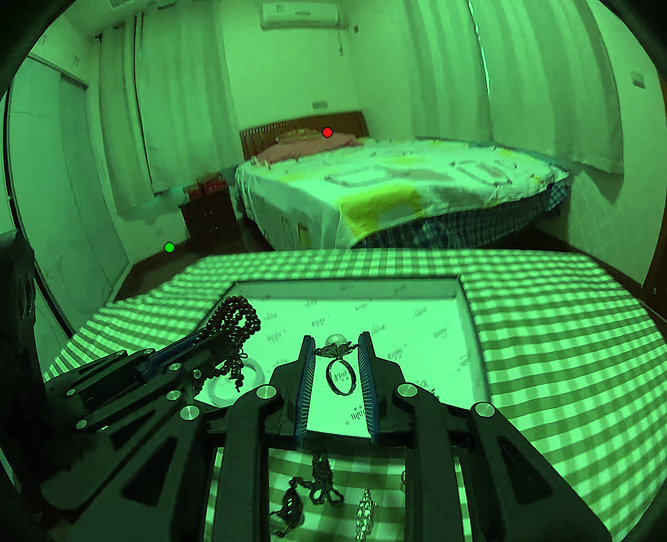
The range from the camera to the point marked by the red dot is 237 centimetres.
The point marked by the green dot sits 216 centimetres from the camera.
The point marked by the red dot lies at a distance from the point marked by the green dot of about 200 centimetres.
